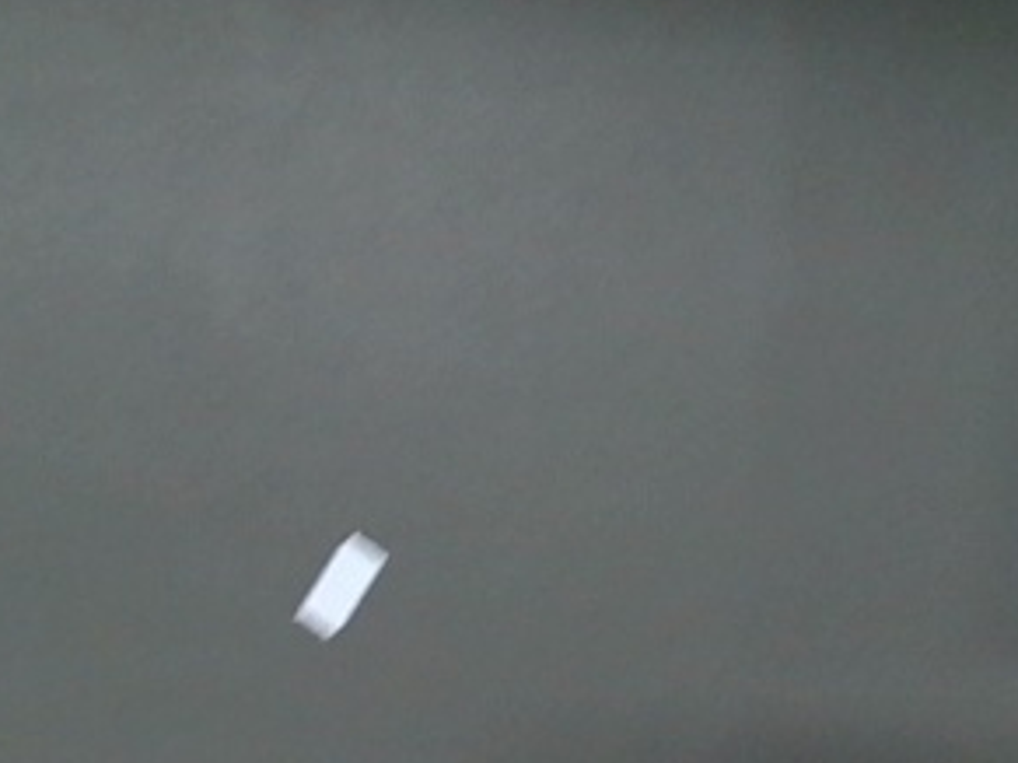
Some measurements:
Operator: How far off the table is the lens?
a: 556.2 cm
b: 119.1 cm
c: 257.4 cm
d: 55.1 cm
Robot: d
